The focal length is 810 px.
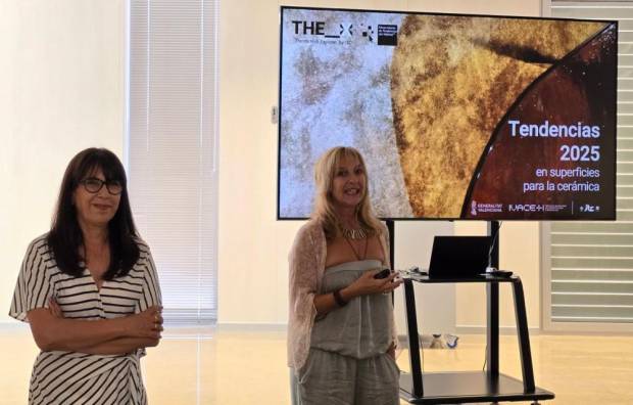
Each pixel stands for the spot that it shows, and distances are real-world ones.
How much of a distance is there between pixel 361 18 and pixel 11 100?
445 cm

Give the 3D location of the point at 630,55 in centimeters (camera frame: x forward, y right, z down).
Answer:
(830, 320, -149)

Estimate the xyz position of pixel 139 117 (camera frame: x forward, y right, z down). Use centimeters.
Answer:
(819, -178, -86)

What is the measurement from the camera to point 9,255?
8.03m

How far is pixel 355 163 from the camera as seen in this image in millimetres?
3074

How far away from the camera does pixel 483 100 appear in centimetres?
520

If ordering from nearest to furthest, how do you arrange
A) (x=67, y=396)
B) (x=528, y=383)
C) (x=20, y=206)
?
(x=67, y=396) → (x=528, y=383) → (x=20, y=206)

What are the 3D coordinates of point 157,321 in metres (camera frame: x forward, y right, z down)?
(2.27, -0.44, 0.33)

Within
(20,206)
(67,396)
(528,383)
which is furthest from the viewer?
(20,206)

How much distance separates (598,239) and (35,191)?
568 cm

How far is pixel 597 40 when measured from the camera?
5.29 meters

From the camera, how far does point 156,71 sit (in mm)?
8188

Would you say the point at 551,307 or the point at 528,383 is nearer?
the point at 528,383

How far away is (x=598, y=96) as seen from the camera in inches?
209

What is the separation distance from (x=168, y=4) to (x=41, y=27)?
127 cm

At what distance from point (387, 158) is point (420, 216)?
422mm

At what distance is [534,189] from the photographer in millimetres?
5227

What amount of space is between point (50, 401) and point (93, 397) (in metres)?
0.12

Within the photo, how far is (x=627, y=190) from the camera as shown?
326 inches

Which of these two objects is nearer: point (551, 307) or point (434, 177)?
point (434, 177)

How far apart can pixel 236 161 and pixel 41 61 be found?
7.05 feet

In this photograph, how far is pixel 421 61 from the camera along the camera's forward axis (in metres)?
5.09
